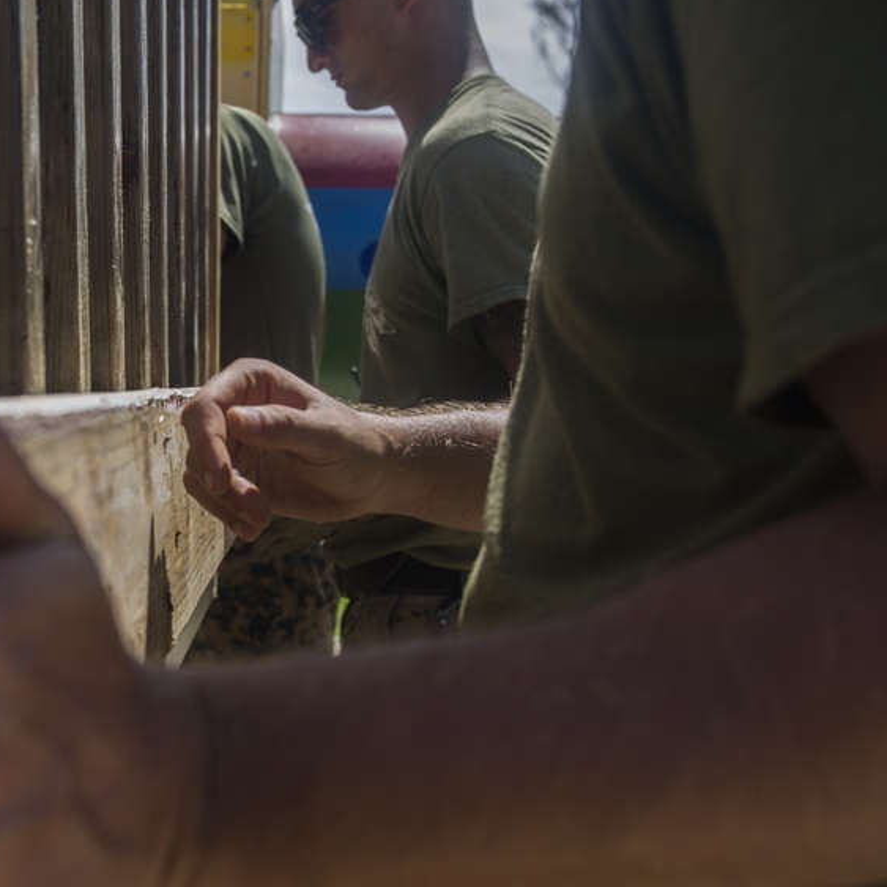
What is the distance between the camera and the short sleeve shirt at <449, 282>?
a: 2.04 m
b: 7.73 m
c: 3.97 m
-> a
